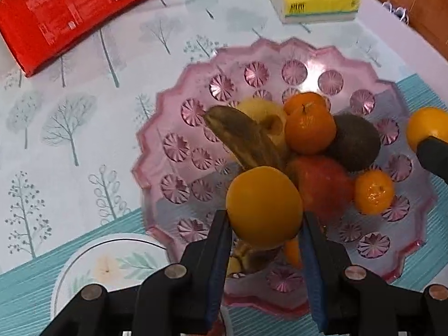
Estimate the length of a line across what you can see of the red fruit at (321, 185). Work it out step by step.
True size ≈ 6.2 cm
Edges: (294, 158), (345, 209)
Size in pixels = sqrt((345 - 294)^2 + (209 - 158)^2) = 72 px
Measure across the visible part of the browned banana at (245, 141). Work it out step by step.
True size ≈ 3.2 cm
Edges: (232, 153), (262, 126)
Size in pixels = sqrt((262 - 232)^2 + (153 - 126)^2) = 40 px
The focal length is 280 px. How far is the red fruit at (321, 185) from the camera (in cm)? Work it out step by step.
Distance from the camera = focal length * true size / size in pixels = 280 * 6.2 / 72 = 24.1 cm
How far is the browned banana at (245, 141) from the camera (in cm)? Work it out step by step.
Distance from the camera = focal length * true size / size in pixels = 280 * 3.2 / 40 = 22.4 cm
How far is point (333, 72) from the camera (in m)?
0.302
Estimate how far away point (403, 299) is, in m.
0.067
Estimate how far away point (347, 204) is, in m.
0.230
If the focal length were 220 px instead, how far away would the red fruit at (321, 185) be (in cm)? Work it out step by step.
Distance from the camera = focal length * true size / size in pixels = 220 * 6.2 / 72 = 18.9 cm
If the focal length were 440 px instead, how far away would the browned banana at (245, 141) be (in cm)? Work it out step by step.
Distance from the camera = focal length * true size / size in pixels = 440 * 3.2 / 40 = 35.2 cm
